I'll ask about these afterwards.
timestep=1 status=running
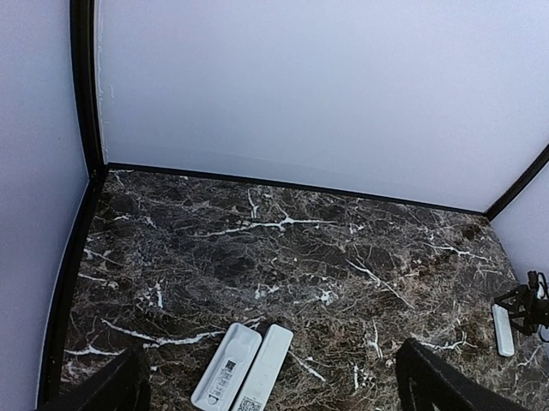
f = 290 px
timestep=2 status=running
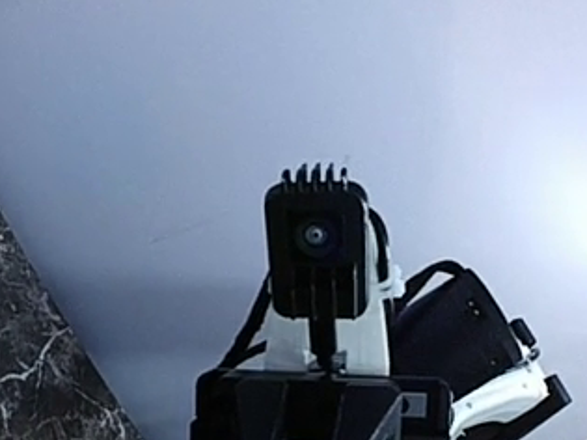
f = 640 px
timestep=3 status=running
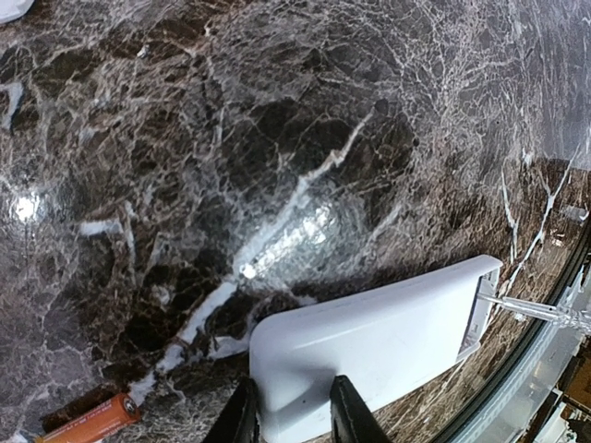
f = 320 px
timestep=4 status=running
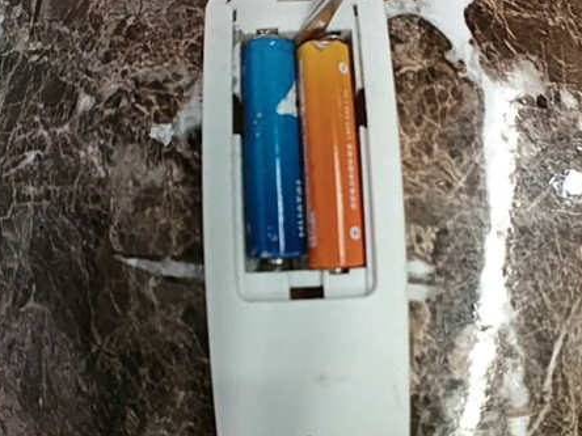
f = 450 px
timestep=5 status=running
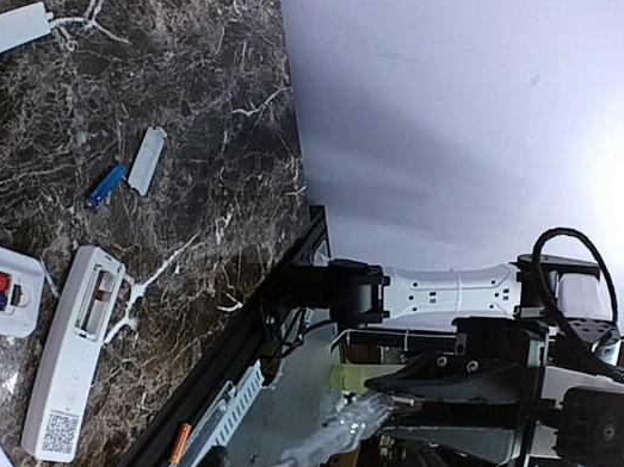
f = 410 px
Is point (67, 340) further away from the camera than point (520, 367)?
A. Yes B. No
A.
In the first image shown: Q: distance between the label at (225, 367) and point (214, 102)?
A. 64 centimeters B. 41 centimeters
B.
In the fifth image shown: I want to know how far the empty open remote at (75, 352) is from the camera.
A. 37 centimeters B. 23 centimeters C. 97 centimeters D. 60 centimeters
B.
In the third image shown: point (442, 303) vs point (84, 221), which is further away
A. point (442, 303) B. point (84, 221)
A.
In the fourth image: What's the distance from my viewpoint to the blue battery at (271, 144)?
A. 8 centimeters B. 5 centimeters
A.
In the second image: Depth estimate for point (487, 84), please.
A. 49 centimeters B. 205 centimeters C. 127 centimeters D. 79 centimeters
D.
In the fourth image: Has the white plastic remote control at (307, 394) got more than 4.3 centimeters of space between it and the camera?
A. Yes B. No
A.
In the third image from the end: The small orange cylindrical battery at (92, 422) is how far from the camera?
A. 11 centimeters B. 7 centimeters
B.
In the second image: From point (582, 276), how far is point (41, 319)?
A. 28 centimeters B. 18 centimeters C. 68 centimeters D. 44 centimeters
C.
